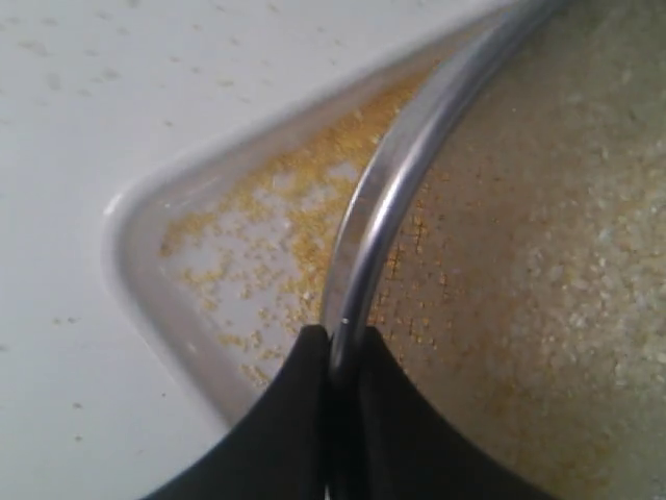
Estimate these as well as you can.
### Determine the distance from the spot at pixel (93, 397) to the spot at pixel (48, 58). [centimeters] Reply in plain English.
Roughly 11.0 centimetres.

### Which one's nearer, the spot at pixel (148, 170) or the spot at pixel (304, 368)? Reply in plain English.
That would be the spot at pixel (304, 368).

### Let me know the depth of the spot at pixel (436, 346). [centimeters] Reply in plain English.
I'd say 13.4 centimetres.

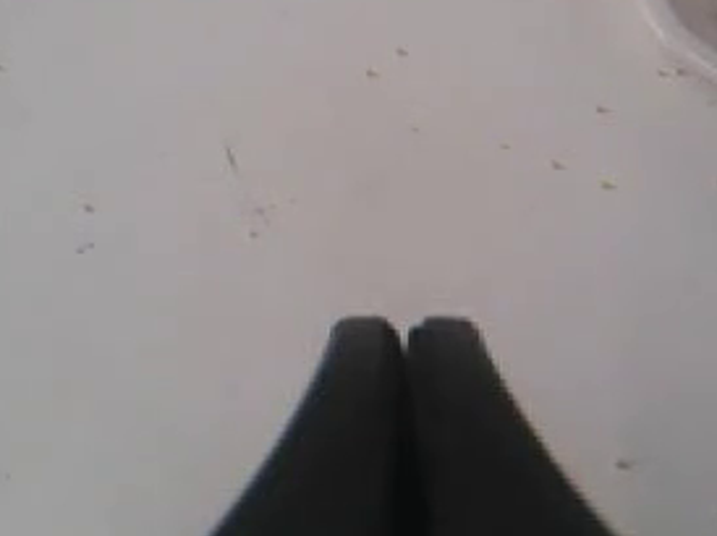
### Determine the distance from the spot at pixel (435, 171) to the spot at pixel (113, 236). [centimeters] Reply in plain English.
Roughly 6.7 centimetres.

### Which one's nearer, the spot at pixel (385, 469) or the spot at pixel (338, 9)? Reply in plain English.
That would be the spot at pixel (385, 469).

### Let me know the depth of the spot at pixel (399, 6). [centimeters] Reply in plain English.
I'd say 29.6 centimetres.

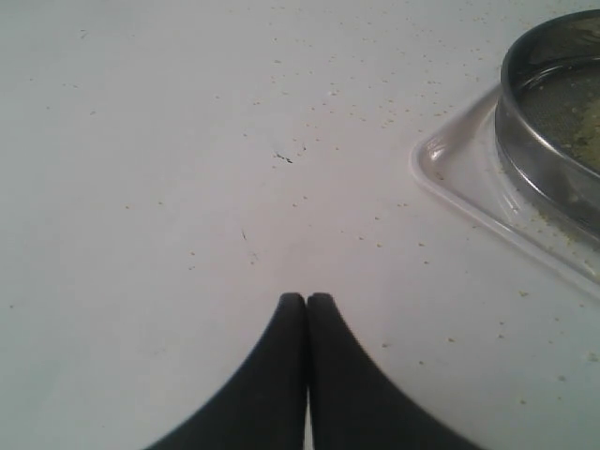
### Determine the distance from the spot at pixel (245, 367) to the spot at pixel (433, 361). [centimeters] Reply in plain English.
Roughly 16.3 centimetres.

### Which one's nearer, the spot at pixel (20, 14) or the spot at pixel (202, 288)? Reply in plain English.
That would be the spot at pixel (202, 288).

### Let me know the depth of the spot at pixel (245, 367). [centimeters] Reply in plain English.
I'd say 8.2 centimetres.

